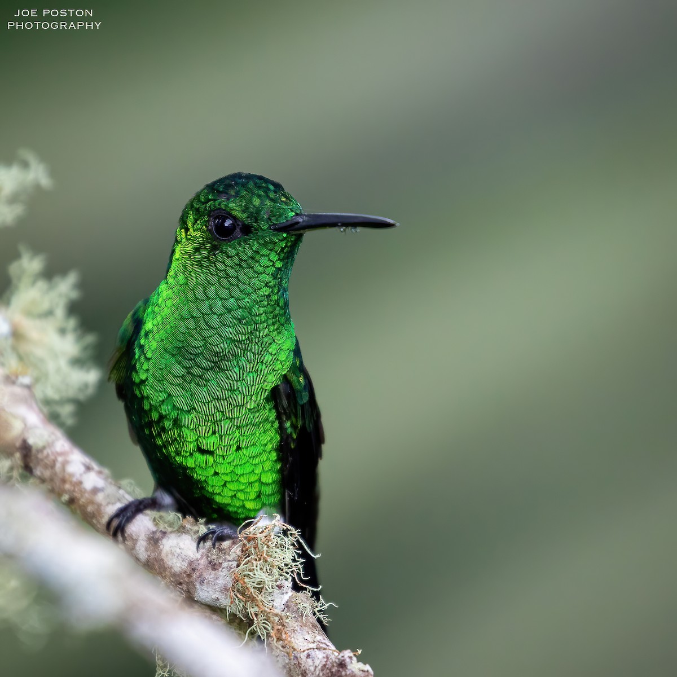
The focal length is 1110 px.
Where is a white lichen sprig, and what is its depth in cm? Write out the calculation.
Position in the image: (268, 577)
Endpoints: (267, 638), (275, 515)
Apparent span = √((275 − 267)² + (638 − 515)²) = 123 px
Physical span ≈ 2.0 cm
Distance = focal length × physical span ÷ apparent span = 1110 × 2.0 ÷ 123 = 18.0 cm
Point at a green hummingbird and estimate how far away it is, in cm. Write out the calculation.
Position in the image: (225, 365)
Endpoints: (215, 545), (239, 172)
Apparent span = √((239 − 215)² + (545 − 172)²) = 374 px
Physical span ≈ 6.6 cm
Distance = focal length × physical span ÷ apparent span = 1110 × 6.6 ÷ 374 = 19.6 cm
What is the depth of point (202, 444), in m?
0.195
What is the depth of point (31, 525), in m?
0.173
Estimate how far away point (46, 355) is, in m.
0.204
